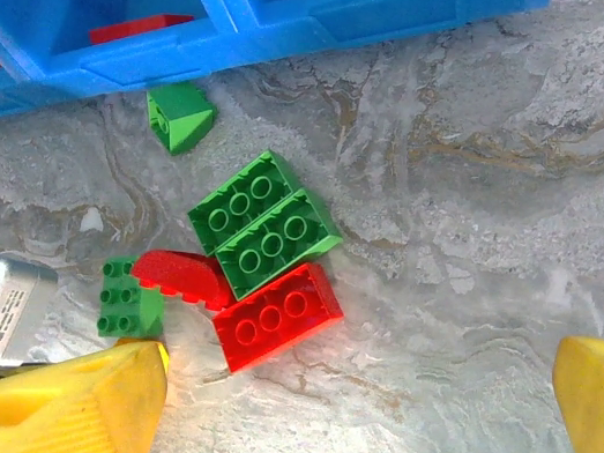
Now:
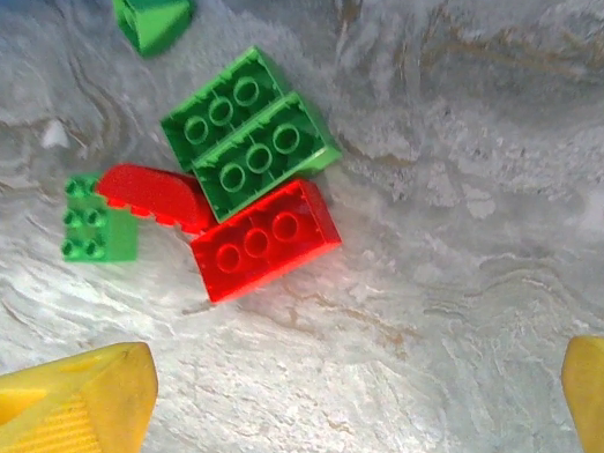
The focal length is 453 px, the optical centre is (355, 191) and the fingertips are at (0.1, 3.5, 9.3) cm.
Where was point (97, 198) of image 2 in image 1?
[131, 279]
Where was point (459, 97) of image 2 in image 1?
[440, 190]
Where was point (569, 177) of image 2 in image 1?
[535, 257]
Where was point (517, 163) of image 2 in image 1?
[491, 246]
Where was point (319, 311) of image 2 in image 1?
[325, 378]
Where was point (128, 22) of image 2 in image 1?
[161, 126]
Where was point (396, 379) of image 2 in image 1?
[394, 440]
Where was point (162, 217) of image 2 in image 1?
[188, 296]
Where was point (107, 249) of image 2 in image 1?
[138, 323]
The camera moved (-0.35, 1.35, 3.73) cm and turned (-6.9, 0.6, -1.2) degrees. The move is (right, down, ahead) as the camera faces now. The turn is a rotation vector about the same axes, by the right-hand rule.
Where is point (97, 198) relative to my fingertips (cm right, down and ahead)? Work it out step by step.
Same point in image 1: (131, 279)
Lens distortion: small
Without the rotation = (131, 279) rotated by (6.9, -0.6, 1.2) degrees = (127, 219)
Disparity in x = 127 − 97 = 30 px
Pixels from centre = 127 − 355 = -228 px
Depth = (focal length × move right − pixels from centre × move ahead) / disparity = (453 × (-0.35) − (-228) × 3.73) / 30 = (-158.55 − (-850.44)) / 30 = 691.89 / 30 = 23.1 cm
Right of the camera = (x − centre x) × depth / focal length = (97 − 355) × 23.1 / 453 = -13.2 cm
Down from the camera = (y − centre y) × depth / focal length = (198 − 191) × 23.1 / 453 = 0.4 cm
Offset = (right, down, depth) − fingertips = (-13.2, 0.4, 23.1) − (0.1, 3.5, 9.3) = (-13.3, -3.1, 13.8) cm
Would the fingertips close on that exact spot? no
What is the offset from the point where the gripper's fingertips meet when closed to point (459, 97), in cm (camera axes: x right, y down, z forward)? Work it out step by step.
Same point in image 1: (440, 190)
Lens distortion: small
Without the rotation = (440, 190) rotated by (6.9, -0.6, 1.2) degrees = (436, 137)
Disparity in y = 137 − 97 = 40 px
Pixels from centre = 137 − 191 = -54 px
Depth = (focal length × move down − pixels from centre × move ahead) / disparity = (453 × 1.35 − (-54) × 3.73) / 40 = (611.55 − (-201.42)) / 40 = 812.97 / 40 = 20.3 cm
Right of the camera = (x − centre x) × depth / focal length = (459 − 355) × 20.3 / 453 = 4.7 cm
Down from the camera = (y − centre y) × depth / focal length = (97 − 191) × 20.3 / 453 = -4.2 cm
Offset = (right, down, depth) − fingertips = (4.7, -4.2, 20.3) − (0.1, 3.5, 9.3) = (4.6, -7.7, 11.0) cm
Would the fingertips close on that exact spot? no
